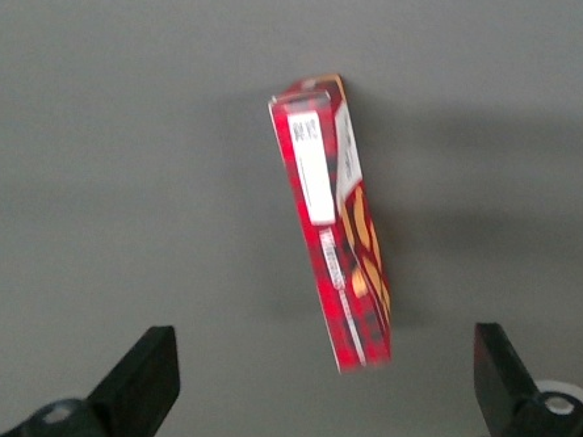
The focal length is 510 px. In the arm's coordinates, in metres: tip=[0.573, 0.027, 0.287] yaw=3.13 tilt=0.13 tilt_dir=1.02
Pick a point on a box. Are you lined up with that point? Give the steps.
Box: at (310, 114)
Going straight down, the gripper lands at: (365, 135)
Error right in the image ~ -0.030 m
Error up in the image ~ 0.035 m
Image right, in the arm's axes = (cos(yaw), sin(yaw)) = (cos(3.13), sin(3.13)) = (-1.000, 0.012)
Image up, in the arm's axes = (-sin(yaw), cos(yaw)) = (-0.012, -1.000)
Move = error right * image right + error up * image up = -0.030 * (-1.000, 0.012) + 0.035 * (-0.012, -1.000) = (0.030, -0.035) m
Target = tip + move = (0.573, 0.027) + (0.030, -0.035) = (0.603, -0.008) m
Distance to move = sqrt(0.030**2 + (-0.035)**2) = 0.046 m
Lined up (within 0.02 m)? 0.046 >= 0.02, so no
